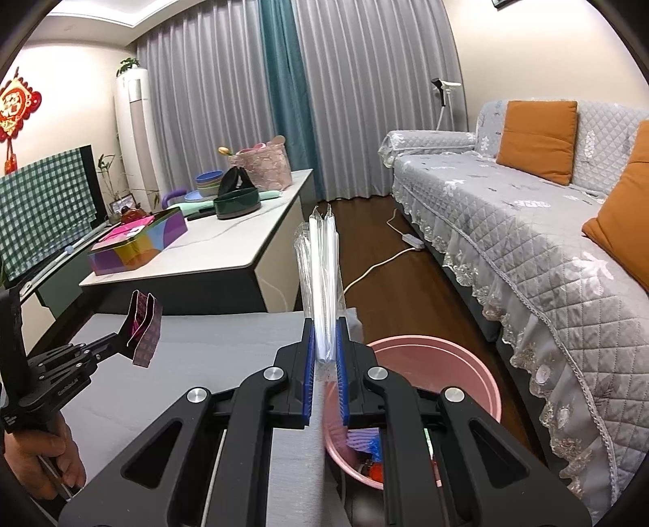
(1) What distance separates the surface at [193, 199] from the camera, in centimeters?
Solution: 87.8 cm or so.
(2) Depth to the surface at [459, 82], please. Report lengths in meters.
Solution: Approximately 1.534 m.
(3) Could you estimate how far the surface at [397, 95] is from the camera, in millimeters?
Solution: Estimated at 1712 mm.
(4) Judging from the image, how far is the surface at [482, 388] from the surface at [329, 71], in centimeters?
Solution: 229.6 cm
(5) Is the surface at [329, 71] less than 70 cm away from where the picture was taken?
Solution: No
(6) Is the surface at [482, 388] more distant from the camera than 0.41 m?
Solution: No
